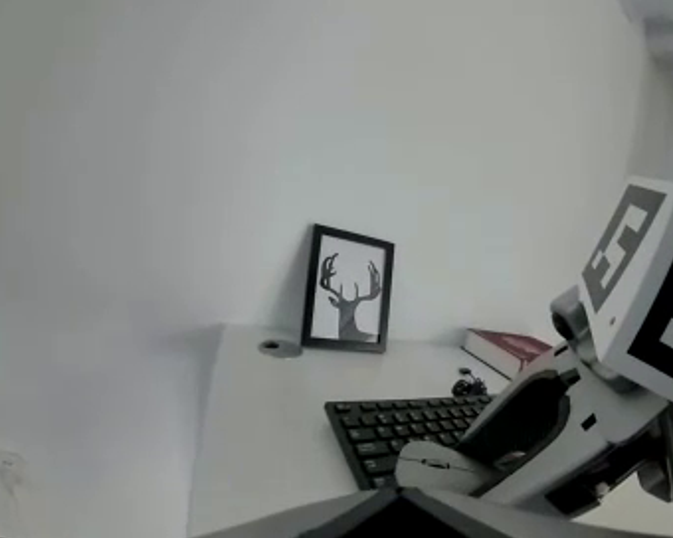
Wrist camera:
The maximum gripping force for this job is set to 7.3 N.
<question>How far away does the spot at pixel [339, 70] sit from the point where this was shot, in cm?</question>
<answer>roughly 48.1 cm</answer>
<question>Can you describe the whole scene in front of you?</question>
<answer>I see a white desk against a pale wall, with a framed picture of an antlered deer standing at the back. A black keyboard, a light-coloured mouse, a small dark object and a thick red-covered book are on the desk. Robotic hardware with black-and-white markers comes in from the right.</answer>
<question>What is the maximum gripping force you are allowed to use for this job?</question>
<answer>The maximum gripping force for this job is 7.3 N.</answer>
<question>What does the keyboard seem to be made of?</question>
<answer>It seems to be made of plastic.</answer>
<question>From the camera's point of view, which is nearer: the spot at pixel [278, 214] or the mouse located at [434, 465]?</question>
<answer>the mouse located at [434, 465]</answer>
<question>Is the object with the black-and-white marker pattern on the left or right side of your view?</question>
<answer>It is on the right side of my view.</answer>
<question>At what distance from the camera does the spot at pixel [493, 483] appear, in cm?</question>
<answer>roughly 10.6 cm</answer>
